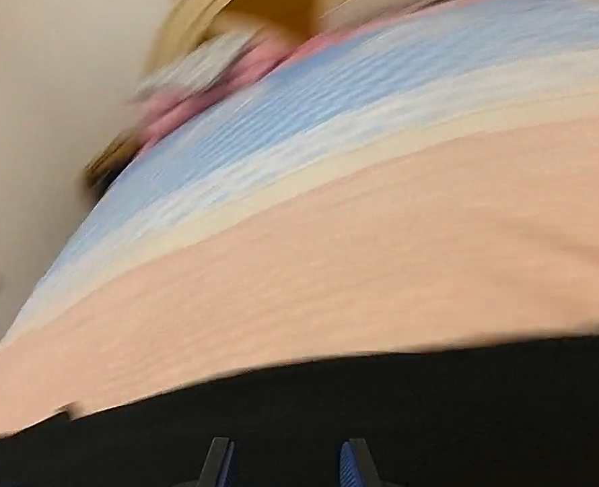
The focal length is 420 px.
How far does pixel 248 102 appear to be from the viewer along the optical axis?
115.1 centimetres

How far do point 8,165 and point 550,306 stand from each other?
2333 mm

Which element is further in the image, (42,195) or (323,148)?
(42,195)

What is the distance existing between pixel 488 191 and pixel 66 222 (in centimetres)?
223.5

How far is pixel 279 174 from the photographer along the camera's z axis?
0.539 m

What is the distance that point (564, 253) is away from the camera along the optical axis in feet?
0.668

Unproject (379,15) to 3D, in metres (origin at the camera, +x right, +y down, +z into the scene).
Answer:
(0.297, -0.877, 1.392)

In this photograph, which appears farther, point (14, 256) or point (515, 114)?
point (14, 256)

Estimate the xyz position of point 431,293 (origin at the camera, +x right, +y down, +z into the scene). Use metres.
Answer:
(0.077, 0.027, 0.234)

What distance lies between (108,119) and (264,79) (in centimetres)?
113.6

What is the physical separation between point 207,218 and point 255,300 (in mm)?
262

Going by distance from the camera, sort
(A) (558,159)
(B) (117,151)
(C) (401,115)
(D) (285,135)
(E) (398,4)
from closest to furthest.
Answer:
(A) (558,159) → (C) (401,115) → (D) (285,135) → (E) (398,4) → (B) (117,151)

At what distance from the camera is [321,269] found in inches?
12.26

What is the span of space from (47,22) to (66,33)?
0.525 ft

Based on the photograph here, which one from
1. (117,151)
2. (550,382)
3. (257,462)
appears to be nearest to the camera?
(550,382)

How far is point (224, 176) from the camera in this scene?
671mm

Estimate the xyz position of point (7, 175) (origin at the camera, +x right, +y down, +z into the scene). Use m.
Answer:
(-1.472, -0.444, 1.771)

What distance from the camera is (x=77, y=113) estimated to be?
6.715 ft

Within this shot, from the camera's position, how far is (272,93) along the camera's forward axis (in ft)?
3.540

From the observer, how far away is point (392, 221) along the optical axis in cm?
31.8

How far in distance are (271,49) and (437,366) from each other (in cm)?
157.9

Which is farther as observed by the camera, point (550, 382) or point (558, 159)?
point (558, 159)

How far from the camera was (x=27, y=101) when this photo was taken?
1.902 metres
